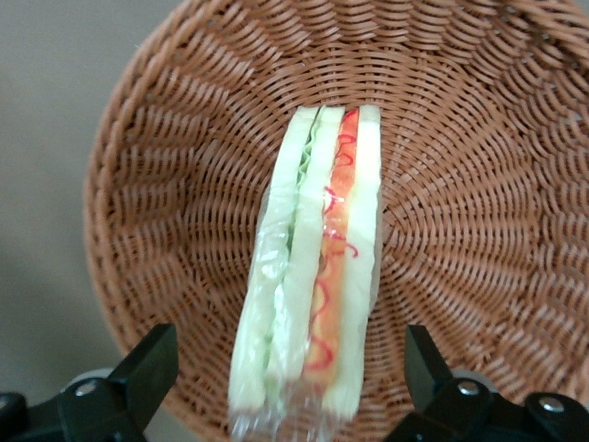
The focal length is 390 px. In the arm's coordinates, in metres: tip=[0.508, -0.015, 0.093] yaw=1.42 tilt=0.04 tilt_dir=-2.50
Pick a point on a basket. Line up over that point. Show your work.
Basket: pixel (500, 111)
Where the gripper would land: (294, 331)
Gap right in the picture ~ 0.115 m
Gap up in the picture ~ 0.097 m
Picture right, in the arm's axes = (cos(yaw), sin(yaw)) = (cos(1.42), sin(1.42)) = (0.150, 0.989)
Picture up, in the arm's axes = (-sin(yaw), cos(yaw)) = (-0.989, 0.150)
Move = gap right * picture right + gap up * picture up = 0.115 * (0.150, 0.989) + 0.097 * (-0.989, 0.150) = (-0.079, 0.128) m
New position = tip + move = (0.508, -0.015) + (-0.079, 0.128) = (0.429, 0.113) m
Distance to move = sqrt((-0.079)**2 + 0.128**2) = 0.150 m
Already lined up (within 0.02 m)? 0.150 >= 0.02, so no
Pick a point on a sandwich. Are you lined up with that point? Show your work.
Sandwich: pixel (315, 262)
Where the gripper would land: (294, 331)
Gap right in the picture ~ 0.009 m
Gap up in the picture ~ 0.031 m
Picture right, in the arm's axes = (cos(yaw), sin(yaw)) = (cos(1.42), sin(1.42)) = (0.150, 0.989)
Picture up, in the arm's axes = (-sin(yaw), cos(yaw)) = (-0.989, 0.150)
Move = gap right * picture right + gap up * picture up = 0.009 * (0.150, 0.989) + 0.031 * (-0.989, 0.150) = (-0.029, 0.014) m
New position = tip + move = (0.508, -0.015) + (-0.029, 0.014) = (0.479, -0.001) m
Distance to move = sqrt((-0.029)**2 + 0.014**2) = 0.032 m
Lined up (within 0.02 m)? 0.032 >= 0.02, so no
